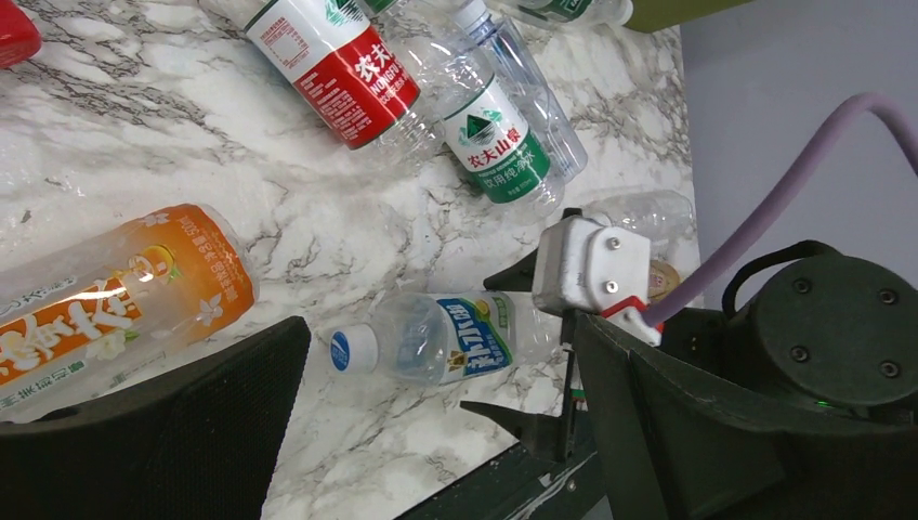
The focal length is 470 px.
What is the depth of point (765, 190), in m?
0.75
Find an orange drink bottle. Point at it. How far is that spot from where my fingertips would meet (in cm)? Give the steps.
Where the fingertips would meet: pixel (440, 324), depth ≈ 14.9 cm
Orange drink bottle: pixel (119, 293), depth ≈ 19.1 cm
Ahead = object depth - fingertip depth = 19.1 - 14.9 = 4.2 cm
Right of the fingertips ≈ -13.4 cm
Down from the fingertips ≈ -0.7 cm
Straight-line distance = sqrt(ahead^2 + right^2 + down^2) = sqrt(4.2^2 + (-13.4)^2 + (-0.7)^2) = 14.1 cm
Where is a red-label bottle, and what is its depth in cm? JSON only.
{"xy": [336, 65], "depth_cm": 26.9}
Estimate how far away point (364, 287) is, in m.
0.34
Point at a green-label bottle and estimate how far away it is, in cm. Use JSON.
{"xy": [498, 141], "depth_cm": 36.4}
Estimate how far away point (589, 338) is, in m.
0.14
